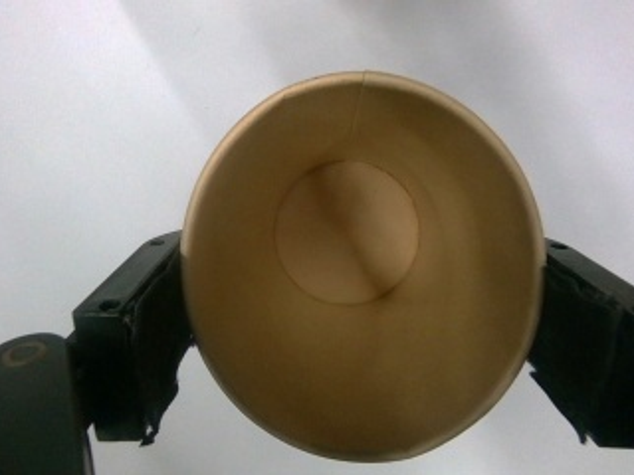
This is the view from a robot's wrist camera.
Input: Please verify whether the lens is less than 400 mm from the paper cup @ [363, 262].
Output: yes
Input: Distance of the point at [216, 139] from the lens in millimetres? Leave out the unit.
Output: 234
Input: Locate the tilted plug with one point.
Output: not in this picture
